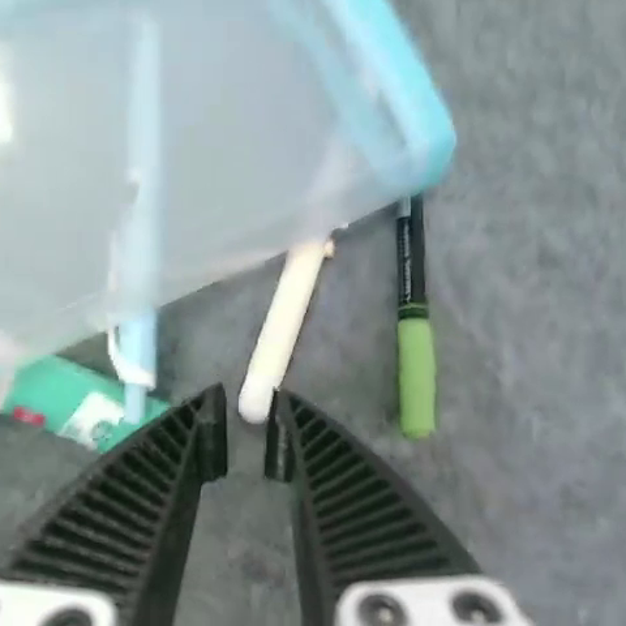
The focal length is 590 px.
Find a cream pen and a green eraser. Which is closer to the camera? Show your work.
Cream pen: at (284, 320), depth ≈ 19.8 cm
Green eraser: at (72, 406), depth ≈ 17.1 cm
Depths: 17.1 < 19.8
Answer: green eraser
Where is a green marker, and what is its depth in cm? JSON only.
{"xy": [411, 327], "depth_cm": 20.9}
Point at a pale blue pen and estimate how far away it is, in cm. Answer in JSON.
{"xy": [144, 196], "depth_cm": 19.6}
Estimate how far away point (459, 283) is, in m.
0.23
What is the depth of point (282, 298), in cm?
20.0
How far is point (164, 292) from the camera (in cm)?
18.4
